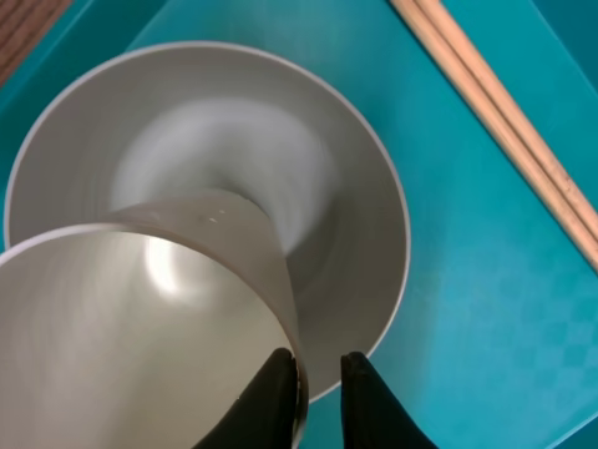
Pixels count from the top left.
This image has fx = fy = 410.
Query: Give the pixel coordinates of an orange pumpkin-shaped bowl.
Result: This image doesn't seem to have an orange pumpkin-shaped bowl in it.
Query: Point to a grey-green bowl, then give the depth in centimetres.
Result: (243, 137), 15.3 centimetres
